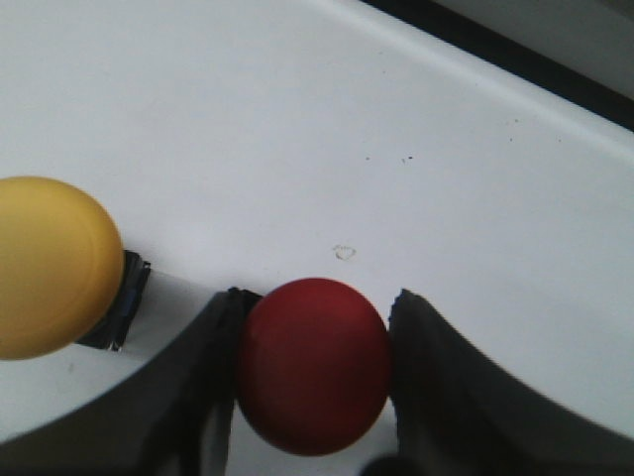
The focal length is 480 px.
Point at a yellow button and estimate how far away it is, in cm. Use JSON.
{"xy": [60, 240], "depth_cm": 10.3}
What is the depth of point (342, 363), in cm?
10.6
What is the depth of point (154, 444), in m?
0.062
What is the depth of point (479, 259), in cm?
21.2
